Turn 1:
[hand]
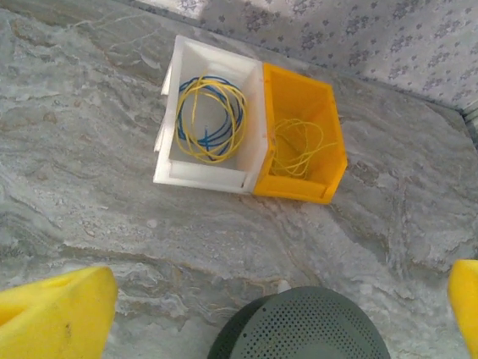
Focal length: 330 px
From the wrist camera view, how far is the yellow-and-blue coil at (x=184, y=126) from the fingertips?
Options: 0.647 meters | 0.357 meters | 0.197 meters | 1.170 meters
0.357 meters
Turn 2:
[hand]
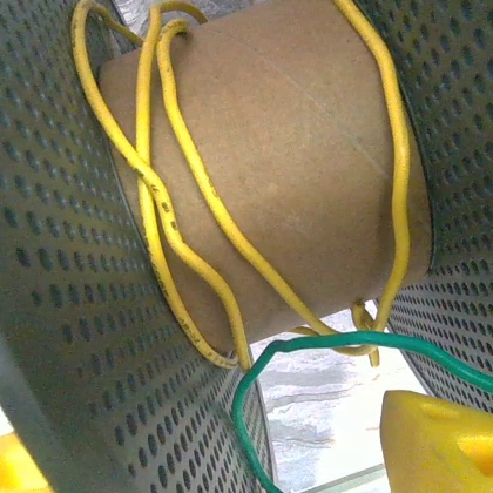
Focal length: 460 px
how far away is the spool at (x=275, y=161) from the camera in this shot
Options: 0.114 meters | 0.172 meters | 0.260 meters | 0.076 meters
0.114 meters
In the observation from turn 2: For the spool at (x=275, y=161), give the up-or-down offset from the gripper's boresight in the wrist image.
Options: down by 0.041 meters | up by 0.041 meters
up by 0.041 meters
